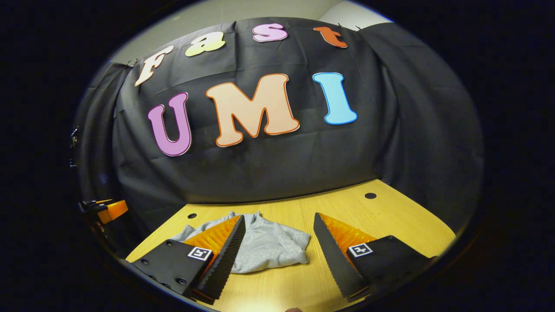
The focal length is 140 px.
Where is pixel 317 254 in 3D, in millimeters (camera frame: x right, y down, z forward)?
(112, 310, 302)

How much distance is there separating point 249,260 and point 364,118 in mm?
772

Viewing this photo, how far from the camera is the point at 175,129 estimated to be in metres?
0.483

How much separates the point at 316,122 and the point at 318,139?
8.3 centimetres

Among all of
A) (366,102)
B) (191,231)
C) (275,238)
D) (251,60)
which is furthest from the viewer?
(366,102)

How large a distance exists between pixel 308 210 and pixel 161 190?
768 millimetres

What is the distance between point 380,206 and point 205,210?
2.748 ft

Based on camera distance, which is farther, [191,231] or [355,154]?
[355,154]

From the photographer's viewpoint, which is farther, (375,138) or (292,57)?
(375,138)

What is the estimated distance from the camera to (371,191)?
55.8 cm

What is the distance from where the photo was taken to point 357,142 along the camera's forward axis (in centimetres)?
56.3

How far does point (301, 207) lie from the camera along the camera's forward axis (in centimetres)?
58.0

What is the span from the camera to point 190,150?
52.3 cm

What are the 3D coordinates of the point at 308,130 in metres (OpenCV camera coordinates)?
(0.123, -0.137, 0.553)

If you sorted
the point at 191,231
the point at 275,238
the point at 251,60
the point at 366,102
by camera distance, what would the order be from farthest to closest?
the point at 366,102 → the point at 251,60 → the point at 191,231 → the point at 275,238

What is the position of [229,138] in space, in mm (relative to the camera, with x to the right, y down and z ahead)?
(-196, -98, 531)

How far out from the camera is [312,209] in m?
0.547

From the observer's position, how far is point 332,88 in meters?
0.525

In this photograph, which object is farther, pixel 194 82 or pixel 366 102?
pixel 366 102

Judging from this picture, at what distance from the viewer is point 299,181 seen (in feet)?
1.953

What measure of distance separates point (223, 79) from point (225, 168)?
1.471 ft

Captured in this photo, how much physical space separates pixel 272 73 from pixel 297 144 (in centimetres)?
37.6

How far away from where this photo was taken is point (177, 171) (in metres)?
0.538
